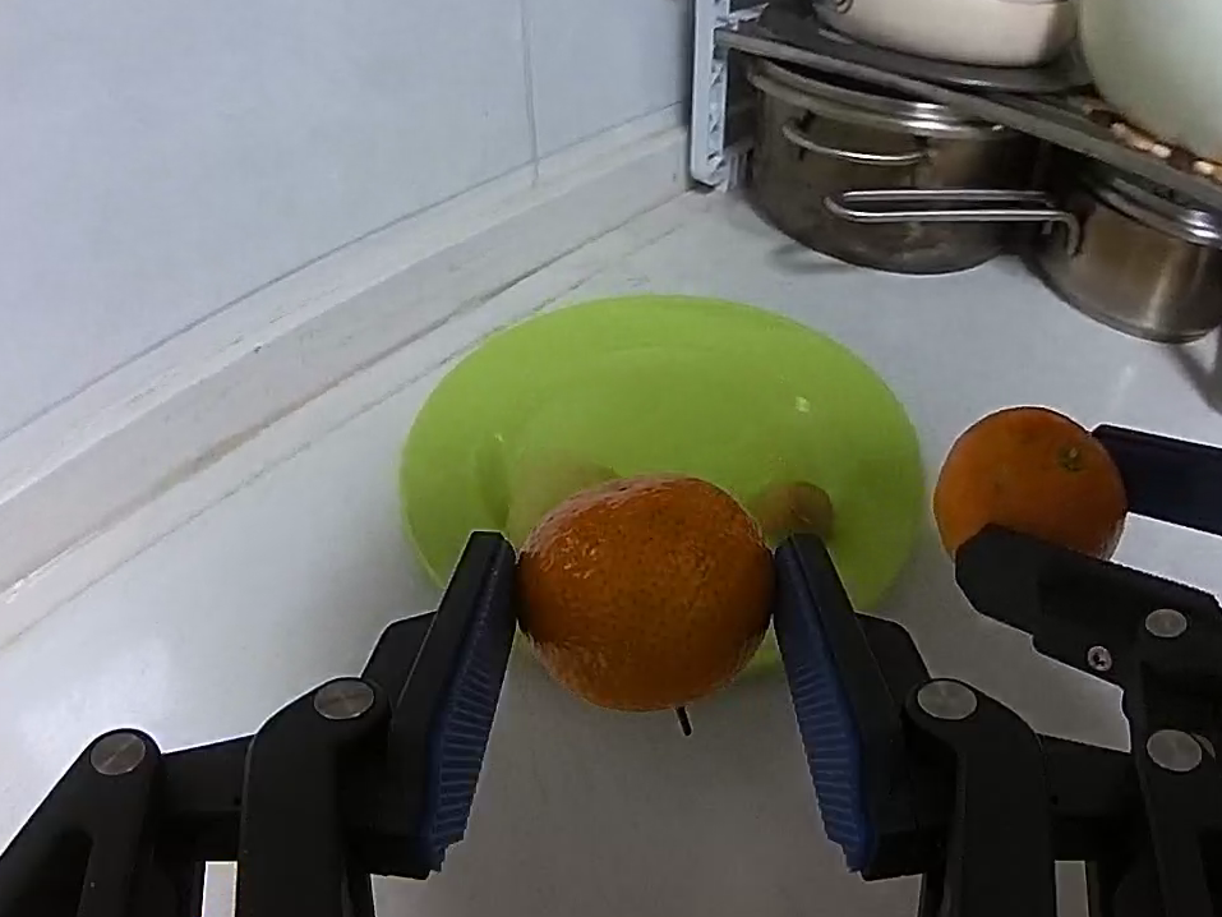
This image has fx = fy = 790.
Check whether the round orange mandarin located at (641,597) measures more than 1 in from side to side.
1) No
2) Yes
2) Yes
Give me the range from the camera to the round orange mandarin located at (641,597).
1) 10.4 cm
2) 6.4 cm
1) 10.4 cm
